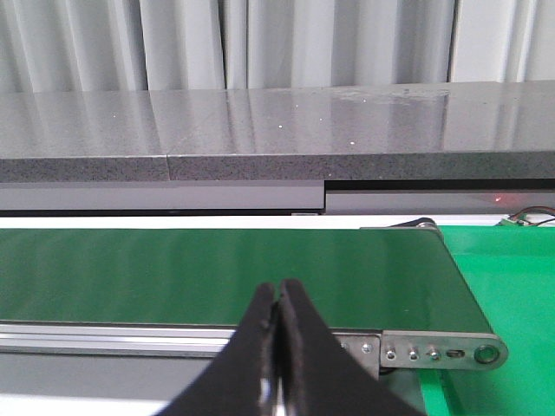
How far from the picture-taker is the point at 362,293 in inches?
13.06

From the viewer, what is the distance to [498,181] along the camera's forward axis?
591mm

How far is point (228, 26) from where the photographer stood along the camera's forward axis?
3.597 ft

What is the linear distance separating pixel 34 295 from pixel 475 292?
408 millimetres

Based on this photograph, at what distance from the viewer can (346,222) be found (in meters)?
0.601

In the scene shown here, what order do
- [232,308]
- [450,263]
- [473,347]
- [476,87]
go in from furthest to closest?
[476,87] → [450,263] → [232,308] → [473,347]

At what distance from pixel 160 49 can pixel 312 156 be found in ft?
2.489

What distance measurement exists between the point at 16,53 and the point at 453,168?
118.6cm

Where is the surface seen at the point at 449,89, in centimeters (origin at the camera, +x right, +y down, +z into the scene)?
(41.3, -25.6, 101.6)

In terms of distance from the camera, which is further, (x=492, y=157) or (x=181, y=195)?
(x=181, y=195)

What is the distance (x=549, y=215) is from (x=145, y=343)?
0.540 meters

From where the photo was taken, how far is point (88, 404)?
0.334 meters

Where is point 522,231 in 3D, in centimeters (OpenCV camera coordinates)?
(28.0, 3.8, 48.7)

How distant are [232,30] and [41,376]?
3.074 ft

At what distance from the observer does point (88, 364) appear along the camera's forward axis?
1.224 ft

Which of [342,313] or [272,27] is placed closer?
[342,313]

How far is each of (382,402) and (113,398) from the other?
0.336m

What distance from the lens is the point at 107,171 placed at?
0.611m

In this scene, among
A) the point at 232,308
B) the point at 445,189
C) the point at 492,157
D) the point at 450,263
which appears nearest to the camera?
the point at 232,308

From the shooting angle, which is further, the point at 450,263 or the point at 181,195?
the point at 181,195

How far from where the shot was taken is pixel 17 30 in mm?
1143

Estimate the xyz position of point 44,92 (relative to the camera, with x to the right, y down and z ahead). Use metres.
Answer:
(-0.633, -0.291, 1.185)

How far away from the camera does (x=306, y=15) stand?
1.095 metres
